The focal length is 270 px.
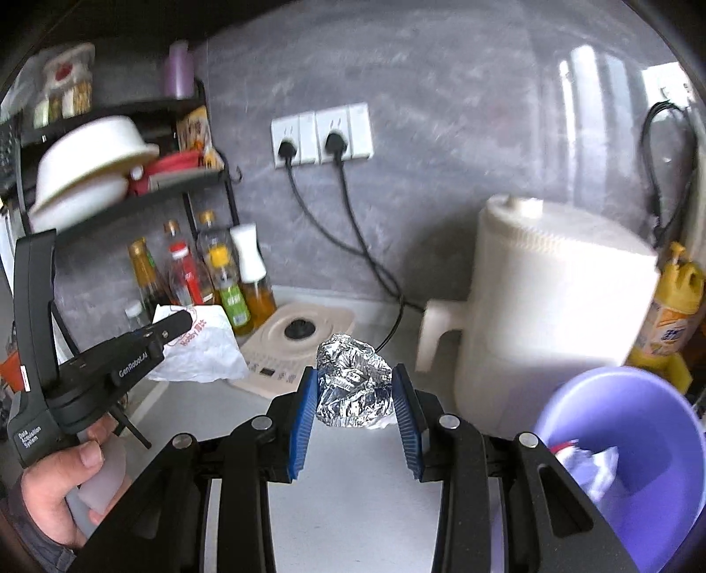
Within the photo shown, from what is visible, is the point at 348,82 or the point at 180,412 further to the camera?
the point at 180,412

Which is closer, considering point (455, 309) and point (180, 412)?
point (455, 309)

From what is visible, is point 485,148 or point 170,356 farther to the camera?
point 485,148

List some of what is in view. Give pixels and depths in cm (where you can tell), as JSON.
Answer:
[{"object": "cream air fryer", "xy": [543, 304], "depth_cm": 17.4}, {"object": "wrapper", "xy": [199, 348], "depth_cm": 18.9}, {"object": "purple bin", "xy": [662, 419]}, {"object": "black shelf rack", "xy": [158, 198], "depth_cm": 31.4}]

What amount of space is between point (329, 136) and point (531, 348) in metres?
0.38

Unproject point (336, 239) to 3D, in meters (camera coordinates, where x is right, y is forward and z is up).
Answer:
(-0.028, 0.459, 0.107)

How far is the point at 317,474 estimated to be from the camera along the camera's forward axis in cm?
26.8

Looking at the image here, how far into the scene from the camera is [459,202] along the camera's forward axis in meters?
0.36

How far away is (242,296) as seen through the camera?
1.663 ft

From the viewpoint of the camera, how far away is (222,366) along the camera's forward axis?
193mm

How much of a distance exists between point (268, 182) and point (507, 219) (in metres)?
0.41

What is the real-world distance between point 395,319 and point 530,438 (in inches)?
17.17

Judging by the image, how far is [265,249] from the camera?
0.54 metres

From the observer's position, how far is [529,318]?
0.611 ft

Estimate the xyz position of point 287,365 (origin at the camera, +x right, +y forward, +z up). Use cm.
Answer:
(-10.0, 40.0, -9.6)

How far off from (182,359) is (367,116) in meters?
0.39

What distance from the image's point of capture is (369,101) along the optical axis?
0.32 metres

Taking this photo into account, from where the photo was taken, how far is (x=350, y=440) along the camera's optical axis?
0.31 metres
